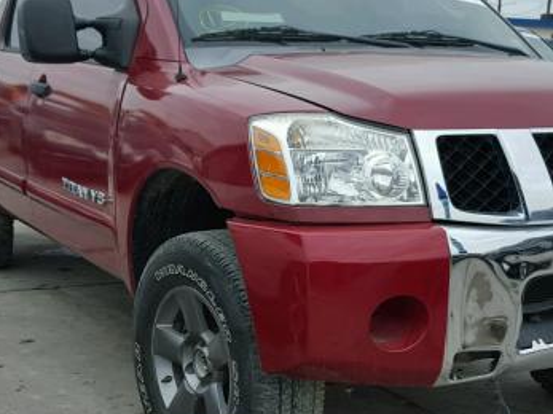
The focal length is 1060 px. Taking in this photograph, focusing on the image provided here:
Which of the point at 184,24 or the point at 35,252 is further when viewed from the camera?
the point at 35,252

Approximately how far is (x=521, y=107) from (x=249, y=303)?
0.95 metres

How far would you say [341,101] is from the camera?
294cm

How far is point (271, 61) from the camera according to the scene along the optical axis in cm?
342

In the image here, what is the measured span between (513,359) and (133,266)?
154 centimetres

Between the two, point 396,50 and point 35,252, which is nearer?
point 396,50

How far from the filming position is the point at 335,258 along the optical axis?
8.88 ft

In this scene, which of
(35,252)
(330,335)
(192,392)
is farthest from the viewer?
(35,252)

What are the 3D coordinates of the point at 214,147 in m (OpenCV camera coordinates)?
(-0.18, -0.17, 3.08)

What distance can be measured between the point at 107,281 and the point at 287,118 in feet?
12.4

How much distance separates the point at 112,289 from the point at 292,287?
3.65 m

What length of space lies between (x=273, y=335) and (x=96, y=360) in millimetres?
2148

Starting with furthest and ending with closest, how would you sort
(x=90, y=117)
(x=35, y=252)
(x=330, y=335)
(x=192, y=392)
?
(x=35, y=252), (x=90, y=117), (x=192, y=392), (x=330, y=335)

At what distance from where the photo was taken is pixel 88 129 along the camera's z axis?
13.4 ft

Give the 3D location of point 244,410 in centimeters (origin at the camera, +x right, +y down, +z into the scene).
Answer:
(-9, 58, 307)

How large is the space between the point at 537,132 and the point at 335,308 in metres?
0.78

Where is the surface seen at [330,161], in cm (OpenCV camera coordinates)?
(15, -12, 285)

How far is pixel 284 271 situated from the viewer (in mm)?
2768

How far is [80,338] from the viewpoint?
517cm

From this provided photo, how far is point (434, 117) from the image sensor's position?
2.86 meters

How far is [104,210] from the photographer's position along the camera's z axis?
3.99m

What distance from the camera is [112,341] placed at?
5.14 m

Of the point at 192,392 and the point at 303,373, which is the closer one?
the point at 303,373
